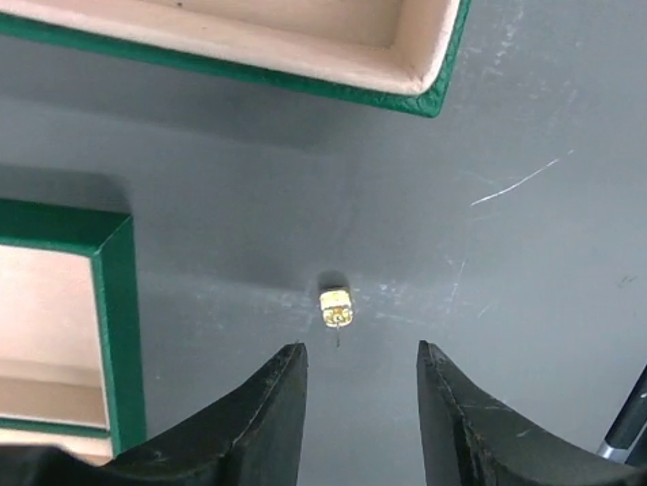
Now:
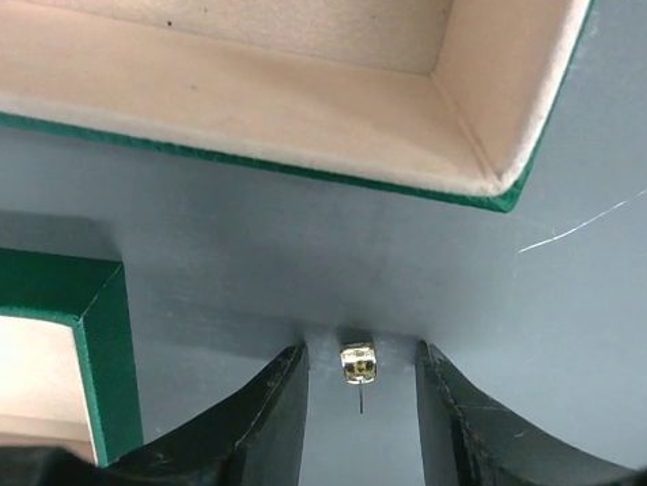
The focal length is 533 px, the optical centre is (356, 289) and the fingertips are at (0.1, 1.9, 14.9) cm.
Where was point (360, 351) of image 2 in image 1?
[337, 296]
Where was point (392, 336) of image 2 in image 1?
[365, 284]
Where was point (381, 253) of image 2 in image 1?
[353, 204]
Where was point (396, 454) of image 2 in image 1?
[377, 412]
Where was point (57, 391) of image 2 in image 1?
[71, 336]
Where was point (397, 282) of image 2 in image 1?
[368, 232]
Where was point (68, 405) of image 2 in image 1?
[81, 349]
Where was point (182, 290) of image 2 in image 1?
[183, 241]
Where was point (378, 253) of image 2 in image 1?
[350, 204]
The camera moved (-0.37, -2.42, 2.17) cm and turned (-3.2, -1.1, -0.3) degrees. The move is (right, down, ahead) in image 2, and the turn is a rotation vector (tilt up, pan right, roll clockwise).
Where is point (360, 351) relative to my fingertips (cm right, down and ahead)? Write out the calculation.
Same point in image 1: (337, 296)
Lens distortion: small
With the camera's turn undone = (337, 296) rotated by (3.2, 1.1, 0.3) degrees = (347, 266)
Shift in y = 266 - 351 = -85 px
Pixels from centre = 266 - 289 = -23 px
Depth = (focal length * move down - pixels from centre * move ahead) / shift = (533 * (-2.42) - (-23) * 2.17) / (-85) = (-1289.86 - (-49.91)) / (-85) = -1239.95 / (-85) = 14.6 cm
Right of the camera = (x - centre x) * depth / focal length = (360 - 356) * 14.6 / 533 = 0.1 cm
Down from the camera = (y - centre y) * depth / focal length = (351 - 289) * 14.6 / 533 = 1.7 cm
From the fingertips = (right, down, depth) - fingertips = (0.1, 1.7, 14.6) - (0.1, 1.9, 14.9) = (0.0, -0.2, -0.3) cm
Between the fingers? yes
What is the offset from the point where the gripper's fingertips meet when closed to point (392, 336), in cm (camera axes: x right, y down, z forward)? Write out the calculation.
Same point in image 1: (365, 284)
Lens distortion: small
With the camera's turn undone = (365, 284) rotated by (3.2, 1.1, 0.3) degrees = (375, 254)
Shift in y = 254 - 336 = -82 px
Pixels from centre = 254 - 289 = -35 px
Depth = (focal length * move down - pixels from centre * move ahead) / shift = (533 * (-2.42) - (-35) * 2.17) / (-82) = (-1289.86 - (-75.95)) / (-82) = -1213.91 / (-82) = 14.8 cm
Right of the camera = (x - centre x) * depth / focal length = (392 - 356) * 14.8 / 533 = 1.0 cm
Down from the camera = (y - centre y) * depth / focal length = (336 - 289) * 14.8 / 533 = 1.3 cm
From the fingertips = (right, down, depth) - fingertips = (1.0, 1.3, 14.8) - (0.1, 1.9, 14.9) = (0.9, -0.6, -0.1) cm
Between the fingers? yes
